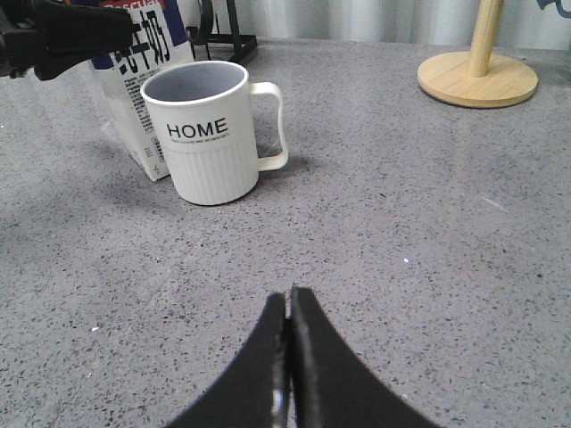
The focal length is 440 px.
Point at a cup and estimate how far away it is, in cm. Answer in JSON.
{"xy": [197, 102], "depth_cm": 29.4}
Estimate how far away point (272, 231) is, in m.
0.33
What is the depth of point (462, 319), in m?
0.26
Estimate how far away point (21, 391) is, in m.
0.24
